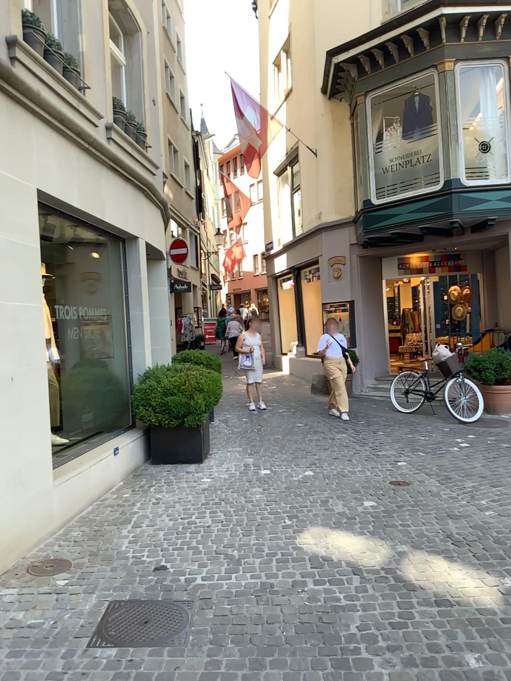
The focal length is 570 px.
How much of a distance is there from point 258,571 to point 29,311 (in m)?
2.43

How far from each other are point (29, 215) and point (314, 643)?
11.3 ft

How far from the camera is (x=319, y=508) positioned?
480 cm

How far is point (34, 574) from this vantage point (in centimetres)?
369

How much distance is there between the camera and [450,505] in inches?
188

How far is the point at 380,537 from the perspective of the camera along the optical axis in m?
4.16

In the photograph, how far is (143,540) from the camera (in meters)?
4.22

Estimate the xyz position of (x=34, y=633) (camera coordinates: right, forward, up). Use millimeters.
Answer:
(-1165, 2982, -1548)

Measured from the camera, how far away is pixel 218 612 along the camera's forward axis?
10.4ft

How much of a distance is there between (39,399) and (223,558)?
1.77 m

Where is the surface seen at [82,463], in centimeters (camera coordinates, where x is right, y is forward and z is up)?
(-151, 492, -108)

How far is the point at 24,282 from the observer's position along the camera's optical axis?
4.12 metres

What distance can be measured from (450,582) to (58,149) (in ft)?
14.5

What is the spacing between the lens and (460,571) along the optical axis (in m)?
3.56

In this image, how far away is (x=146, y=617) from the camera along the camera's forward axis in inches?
123

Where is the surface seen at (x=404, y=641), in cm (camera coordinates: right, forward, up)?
(74, 283, -151)
